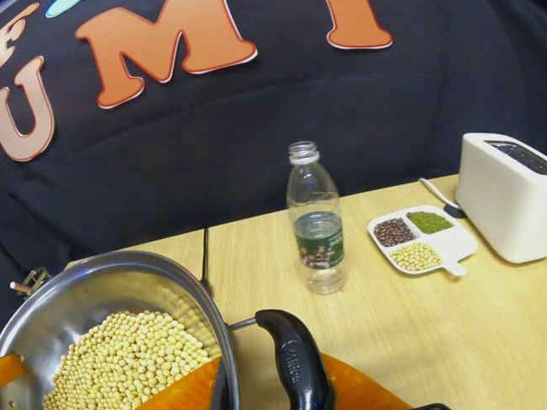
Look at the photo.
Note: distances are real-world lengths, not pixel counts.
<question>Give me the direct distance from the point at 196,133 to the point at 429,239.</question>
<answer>47.9 centimeters.</answer>
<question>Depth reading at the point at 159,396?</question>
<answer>7.5 centimeters.</answer>
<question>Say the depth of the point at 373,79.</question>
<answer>50.4 centimeters.</answer>
